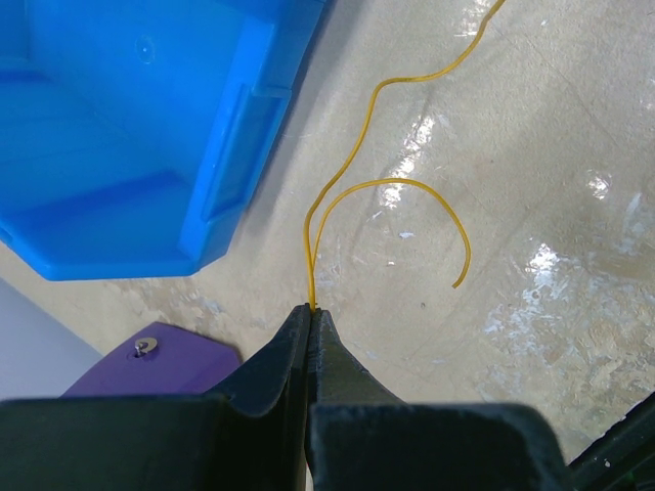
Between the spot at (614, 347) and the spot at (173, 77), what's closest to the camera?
The spot at (614, 347).
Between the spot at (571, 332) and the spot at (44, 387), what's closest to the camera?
The spot at (571, 332).
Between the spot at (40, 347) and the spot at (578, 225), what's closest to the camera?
The spot at (578, 225).
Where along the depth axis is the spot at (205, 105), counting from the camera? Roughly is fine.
24 centimeters.
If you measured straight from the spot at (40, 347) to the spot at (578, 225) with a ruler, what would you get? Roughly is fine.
56 centimeters.
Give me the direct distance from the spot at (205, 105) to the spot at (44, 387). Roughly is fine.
39 centimeters.
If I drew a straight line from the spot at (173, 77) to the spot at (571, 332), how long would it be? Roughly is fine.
27 centimeters.
